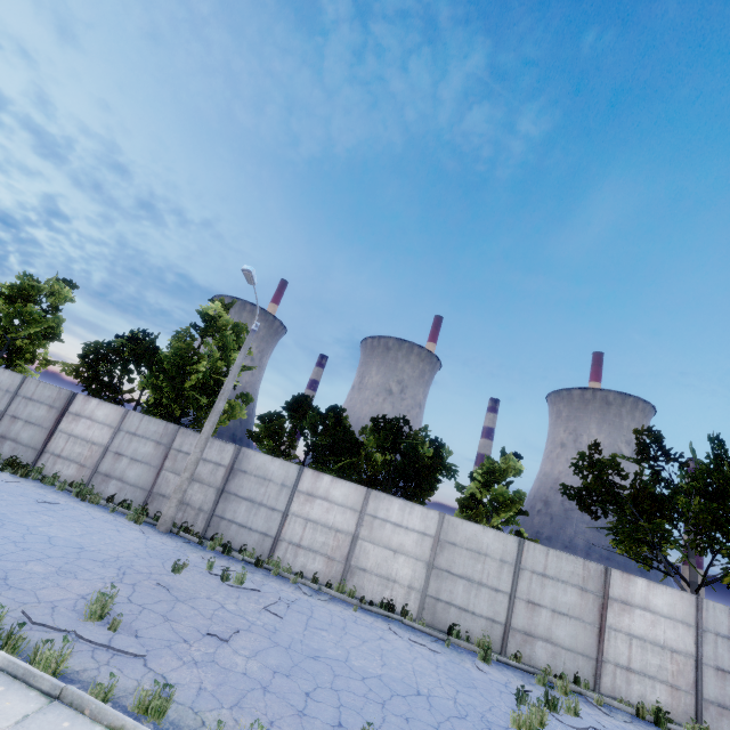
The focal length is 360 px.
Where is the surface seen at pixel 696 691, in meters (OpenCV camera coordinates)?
(10.35, 10.21, 11.41)

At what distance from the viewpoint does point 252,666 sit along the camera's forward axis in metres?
6.71

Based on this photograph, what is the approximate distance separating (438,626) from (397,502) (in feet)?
13.9

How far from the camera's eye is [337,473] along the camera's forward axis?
18.5m

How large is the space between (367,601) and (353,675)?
5.87 m

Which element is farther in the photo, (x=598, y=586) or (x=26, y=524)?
(x=598, y=586)

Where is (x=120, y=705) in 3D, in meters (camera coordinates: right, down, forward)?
(-3.22, 4.48, 4.80)

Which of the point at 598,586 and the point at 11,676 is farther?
the point at 598,586

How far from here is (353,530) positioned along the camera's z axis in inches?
551

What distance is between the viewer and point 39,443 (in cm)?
1642

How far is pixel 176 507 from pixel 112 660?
8.69 meters

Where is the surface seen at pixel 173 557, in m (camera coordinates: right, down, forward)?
(-5.84, 5.88, 11.16)

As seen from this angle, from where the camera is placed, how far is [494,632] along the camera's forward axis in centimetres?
1241

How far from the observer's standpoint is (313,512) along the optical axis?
565 inches

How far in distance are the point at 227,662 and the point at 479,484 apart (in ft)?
50.1

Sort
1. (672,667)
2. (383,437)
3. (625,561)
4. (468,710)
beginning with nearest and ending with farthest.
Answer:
(468,710) → (672,667) → (383,437) → (625,561)

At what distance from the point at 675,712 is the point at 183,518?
704 inches

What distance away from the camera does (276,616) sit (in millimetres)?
9297

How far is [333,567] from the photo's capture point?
44.6ft

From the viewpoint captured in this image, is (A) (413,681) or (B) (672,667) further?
(B) (672,667)

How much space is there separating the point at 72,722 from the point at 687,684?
1645 cm

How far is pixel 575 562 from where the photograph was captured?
12.8m

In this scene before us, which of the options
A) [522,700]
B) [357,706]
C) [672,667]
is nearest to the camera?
[357,706]
